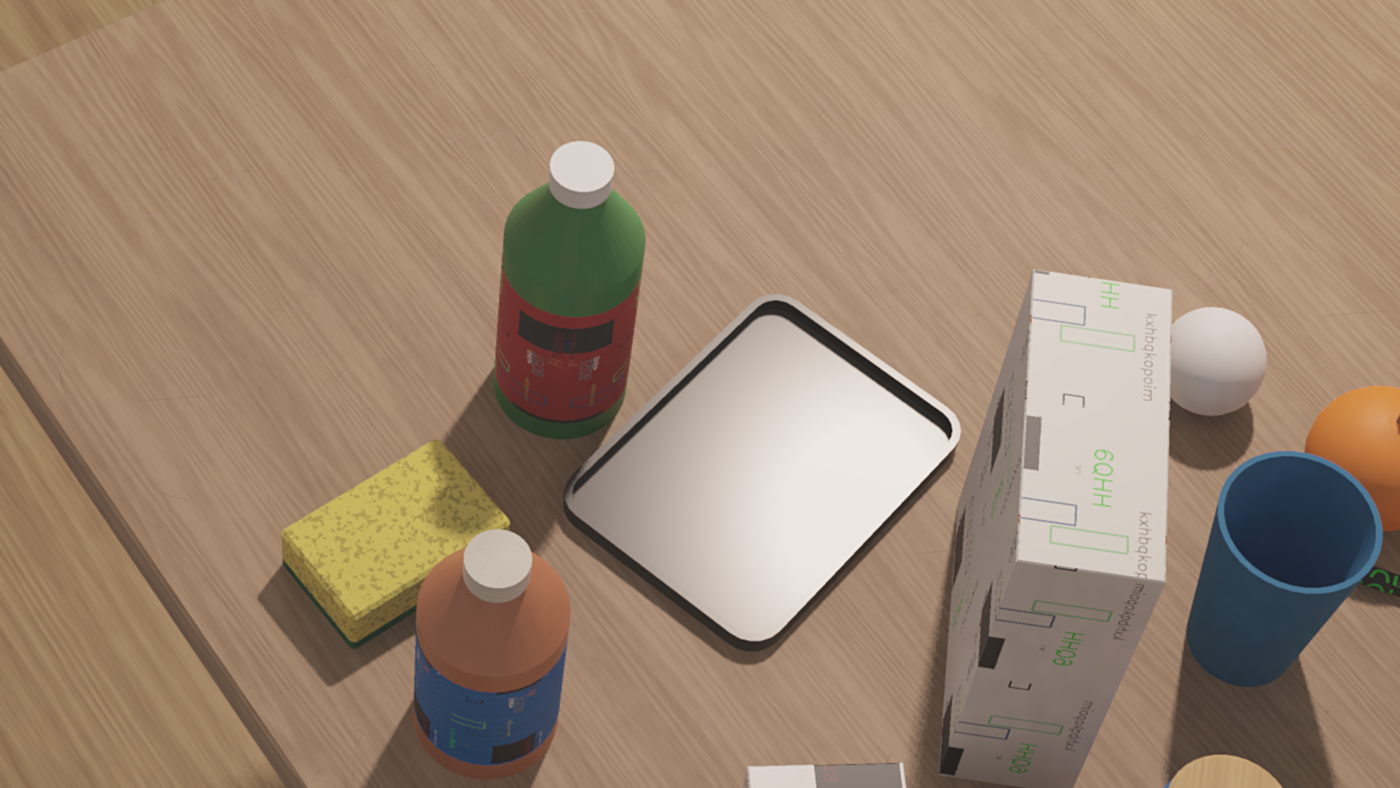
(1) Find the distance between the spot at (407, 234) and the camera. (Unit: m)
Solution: It's 1.57 m away.
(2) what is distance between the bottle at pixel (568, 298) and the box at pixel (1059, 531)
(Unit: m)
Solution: Close to 0.28 m.
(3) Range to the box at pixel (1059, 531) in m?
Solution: Around 1.26 m.
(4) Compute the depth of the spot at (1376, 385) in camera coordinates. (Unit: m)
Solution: Depth: 1.57 m.
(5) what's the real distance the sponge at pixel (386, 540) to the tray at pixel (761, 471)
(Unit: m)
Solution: Around 0.20 m.
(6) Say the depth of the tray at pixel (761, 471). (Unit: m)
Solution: Roughly 1.50 m from the viewpoint.
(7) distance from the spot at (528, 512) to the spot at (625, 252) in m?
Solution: Around 0.16 m.
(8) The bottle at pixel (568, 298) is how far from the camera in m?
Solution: The camera is 1.40 m from the bottle at pixel (568, 298).
